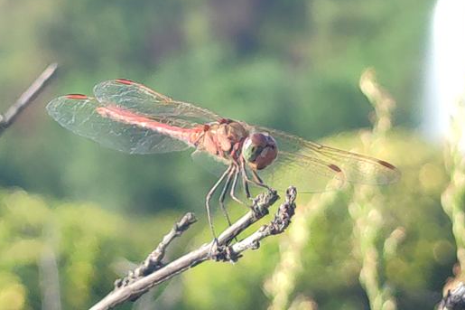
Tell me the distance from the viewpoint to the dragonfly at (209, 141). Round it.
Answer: about 12 centimetres
